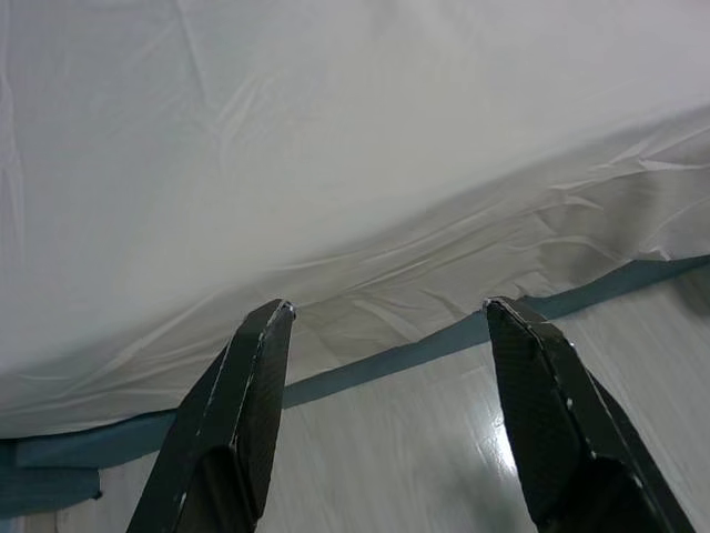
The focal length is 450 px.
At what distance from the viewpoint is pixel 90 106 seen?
499 millimetres

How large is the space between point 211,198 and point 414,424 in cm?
48.1

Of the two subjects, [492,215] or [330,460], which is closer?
[492,215]

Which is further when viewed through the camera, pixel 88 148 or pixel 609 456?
pixel 88 148

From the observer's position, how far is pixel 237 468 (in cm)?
6.9

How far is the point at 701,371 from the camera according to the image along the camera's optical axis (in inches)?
25.92

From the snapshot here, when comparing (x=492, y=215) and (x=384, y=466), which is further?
(x=384, y=466)

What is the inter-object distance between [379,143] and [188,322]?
0.229 metres

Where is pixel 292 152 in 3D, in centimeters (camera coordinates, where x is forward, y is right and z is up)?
(40.0, -5.9, 10.1)

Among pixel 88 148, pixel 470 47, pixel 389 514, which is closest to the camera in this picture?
pixel 470 47

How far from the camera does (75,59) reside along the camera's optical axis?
1.779ft

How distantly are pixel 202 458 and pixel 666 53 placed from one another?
0.458 metres

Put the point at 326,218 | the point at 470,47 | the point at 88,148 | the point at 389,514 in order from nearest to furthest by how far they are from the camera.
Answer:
the point at 326,218 < the point at 470,47 < the point at 88,148 < the point at 389,514

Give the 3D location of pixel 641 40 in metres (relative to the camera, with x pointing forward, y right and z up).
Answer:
(0.373, 0.243, 0.191)

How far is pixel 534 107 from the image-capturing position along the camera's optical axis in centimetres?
36.6

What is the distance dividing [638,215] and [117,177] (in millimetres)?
509

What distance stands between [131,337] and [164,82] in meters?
0.281

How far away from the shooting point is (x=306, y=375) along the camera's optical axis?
1.753 ft

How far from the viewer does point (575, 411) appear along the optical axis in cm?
7.0

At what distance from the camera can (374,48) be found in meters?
0.426

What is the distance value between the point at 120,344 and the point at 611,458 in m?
0.411

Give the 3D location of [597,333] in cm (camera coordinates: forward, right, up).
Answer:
(70.0, 38.4, -11.1)

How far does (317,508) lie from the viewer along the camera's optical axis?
2.160 ft
